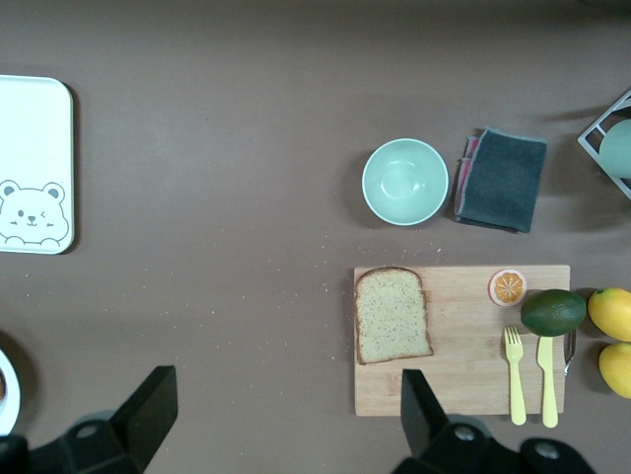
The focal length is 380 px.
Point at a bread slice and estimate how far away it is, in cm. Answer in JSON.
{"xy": [390, 310], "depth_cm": 58.3}
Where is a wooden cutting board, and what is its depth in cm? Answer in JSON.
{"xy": [465, 370], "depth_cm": 59.0}
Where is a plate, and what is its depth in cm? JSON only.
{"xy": [35, 111], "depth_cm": 57.7}
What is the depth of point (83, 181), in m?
0.590
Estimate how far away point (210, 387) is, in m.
0.617
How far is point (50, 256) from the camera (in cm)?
60.2
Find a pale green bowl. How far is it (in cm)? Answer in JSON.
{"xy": [406, 177], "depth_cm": 56.4}
